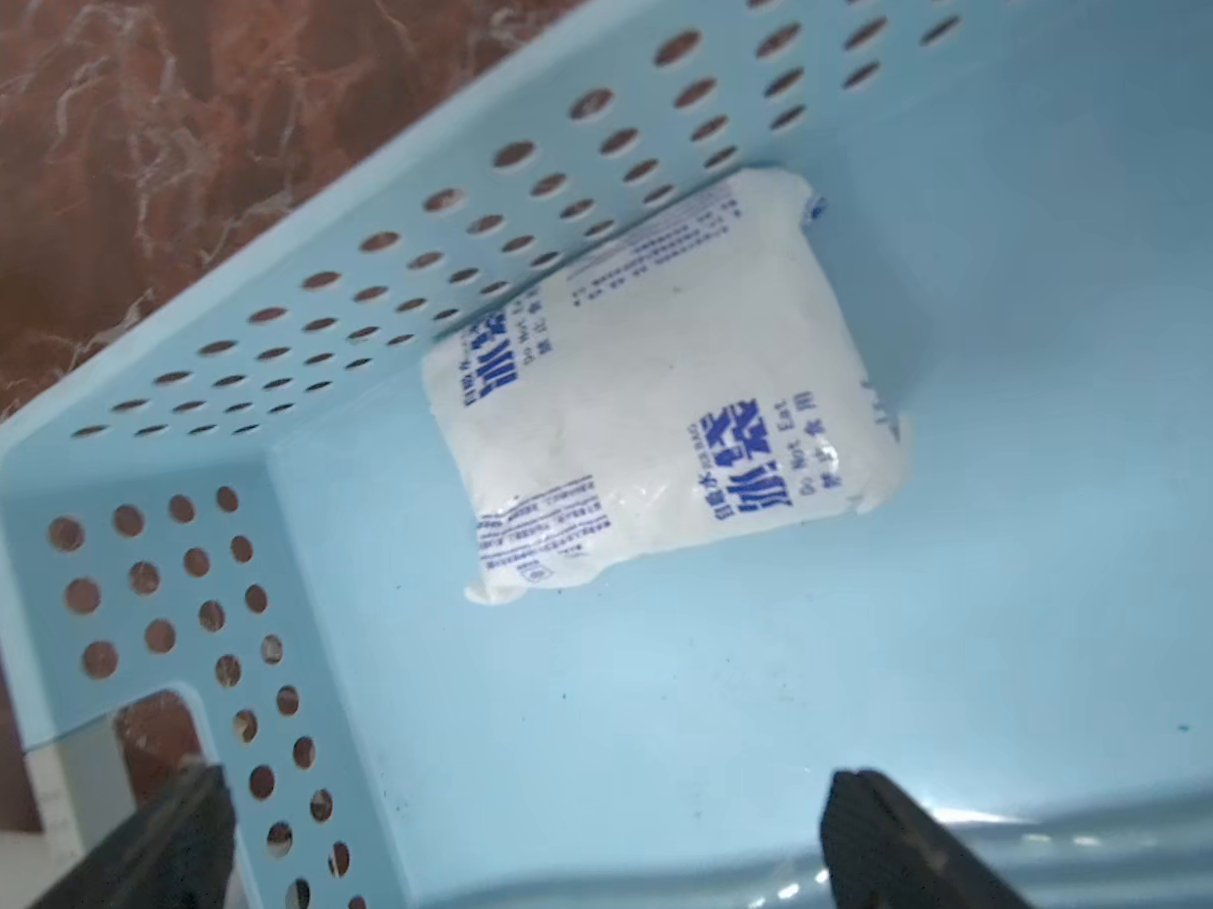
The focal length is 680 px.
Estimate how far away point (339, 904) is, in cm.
19.9
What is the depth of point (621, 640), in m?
0.185
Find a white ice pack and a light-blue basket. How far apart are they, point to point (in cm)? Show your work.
White ice pack: at (659, 408), depth ≈ 14.7 cm
Light-blue basket: at (1119, 53), depth ≈ 13.9 cm
Gap in the image plane ≈ 11.6 cm
Depth gap = 14.7 − 13.9 = 0.8 cm
Total distance = √(gap in the image plane² + depth gap²) = √(11.6² + 0.8²) = 11.6 cm
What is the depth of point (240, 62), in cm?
23.2
